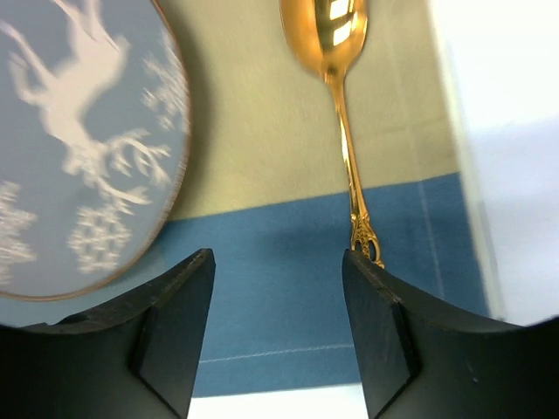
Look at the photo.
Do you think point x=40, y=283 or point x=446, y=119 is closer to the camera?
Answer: It's point x=446, y=119.
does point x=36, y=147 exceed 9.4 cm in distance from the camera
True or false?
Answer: True
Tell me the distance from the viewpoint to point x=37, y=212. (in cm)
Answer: Estimated at 21.4 cm.
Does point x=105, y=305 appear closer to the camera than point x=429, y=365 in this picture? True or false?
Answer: False
